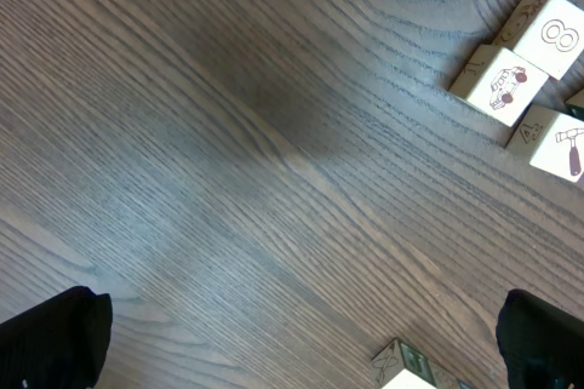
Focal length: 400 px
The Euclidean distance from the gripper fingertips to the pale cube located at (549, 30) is 7.3 in.
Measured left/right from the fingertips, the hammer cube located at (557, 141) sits 5.6 in to the right.
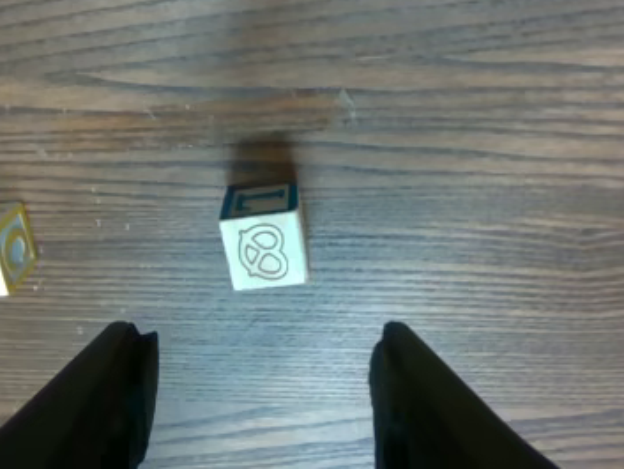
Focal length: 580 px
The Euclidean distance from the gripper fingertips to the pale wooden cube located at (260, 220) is 4.5 in.
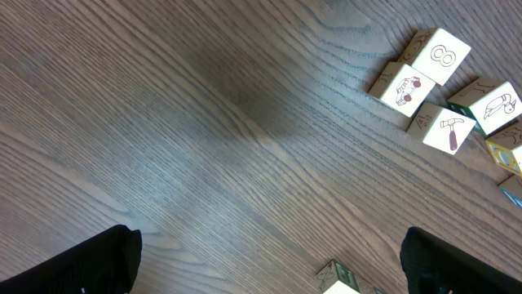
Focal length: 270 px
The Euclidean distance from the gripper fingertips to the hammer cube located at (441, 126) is 7.4 in.
